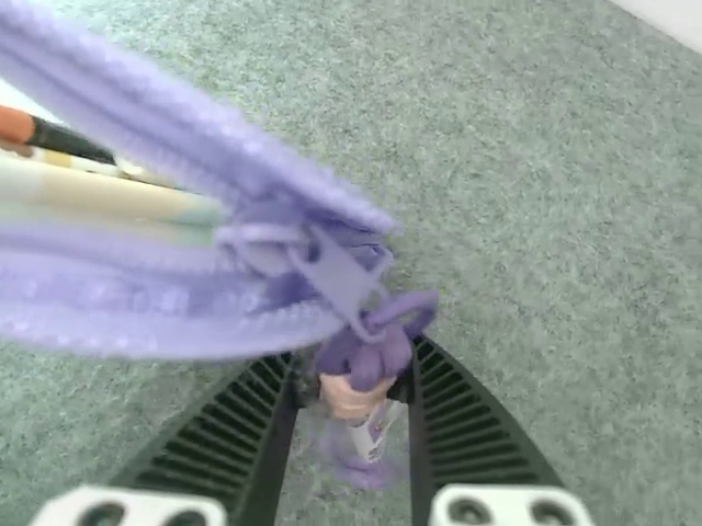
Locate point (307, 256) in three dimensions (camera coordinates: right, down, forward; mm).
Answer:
(-8, 0, 104)

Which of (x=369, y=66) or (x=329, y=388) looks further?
(x=369, y=66)

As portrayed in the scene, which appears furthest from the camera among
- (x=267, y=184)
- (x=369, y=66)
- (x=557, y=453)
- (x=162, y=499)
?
(x=369, y=66)

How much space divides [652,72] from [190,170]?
1.118 feet

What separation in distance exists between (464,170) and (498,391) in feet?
0.41

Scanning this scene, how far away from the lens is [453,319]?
10.01 inches

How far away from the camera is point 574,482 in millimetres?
227

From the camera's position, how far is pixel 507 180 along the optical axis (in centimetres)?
28.9

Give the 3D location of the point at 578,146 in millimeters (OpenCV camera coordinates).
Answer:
(140, -67, 301)

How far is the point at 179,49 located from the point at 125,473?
0.29 meters

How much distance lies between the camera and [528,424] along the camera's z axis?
23.6 cm

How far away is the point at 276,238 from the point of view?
0.329 ft

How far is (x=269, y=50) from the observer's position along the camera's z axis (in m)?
0.32

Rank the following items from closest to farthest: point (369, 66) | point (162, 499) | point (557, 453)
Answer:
point (162, 499)
point (557, 453)
point (369, 66)

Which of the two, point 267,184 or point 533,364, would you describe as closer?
point 267,184

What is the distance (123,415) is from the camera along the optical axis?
228 millimetres

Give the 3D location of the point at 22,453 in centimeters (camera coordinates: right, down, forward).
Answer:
(-14.2, 8.6, 21.9)

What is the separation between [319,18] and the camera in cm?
32.9

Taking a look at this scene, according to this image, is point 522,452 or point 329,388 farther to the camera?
point 329,388

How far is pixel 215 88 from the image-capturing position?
0.993ft

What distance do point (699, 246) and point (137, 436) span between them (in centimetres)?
30.8

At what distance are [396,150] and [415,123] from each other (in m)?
0.02

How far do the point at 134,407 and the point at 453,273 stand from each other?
0.555 ft
